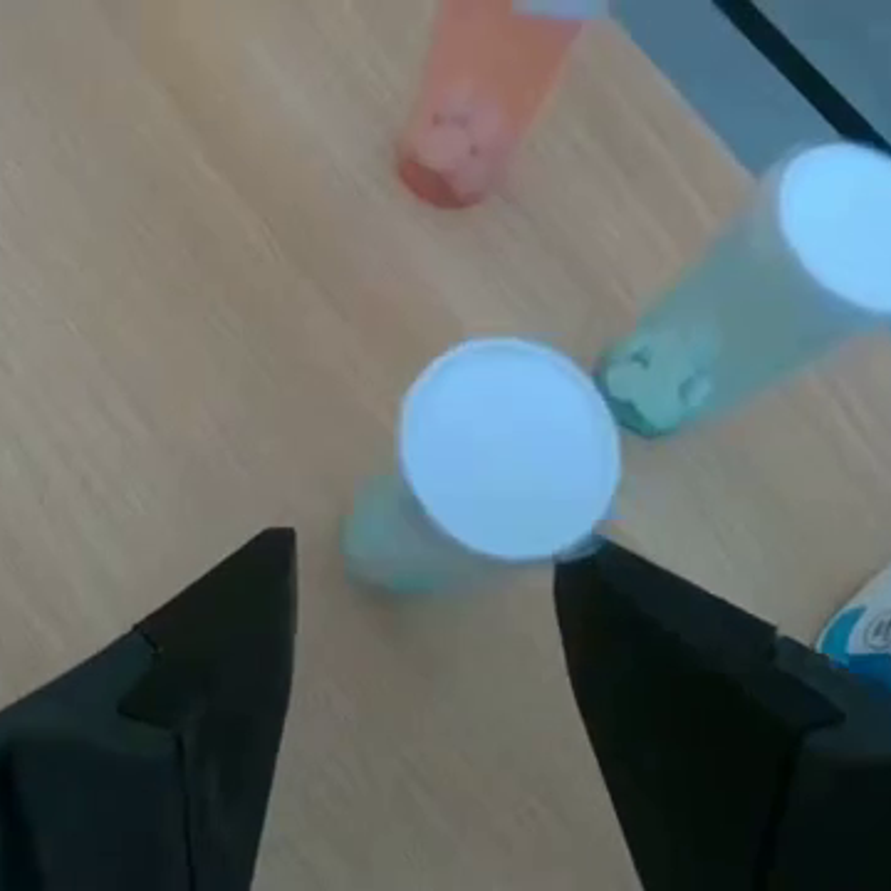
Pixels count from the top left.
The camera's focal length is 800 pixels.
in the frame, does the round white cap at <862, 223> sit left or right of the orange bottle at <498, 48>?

Right.

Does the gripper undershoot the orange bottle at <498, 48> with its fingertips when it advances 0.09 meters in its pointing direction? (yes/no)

No.

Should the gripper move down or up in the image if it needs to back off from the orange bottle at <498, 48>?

Down.

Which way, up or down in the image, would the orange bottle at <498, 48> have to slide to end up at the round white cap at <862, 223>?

Down.

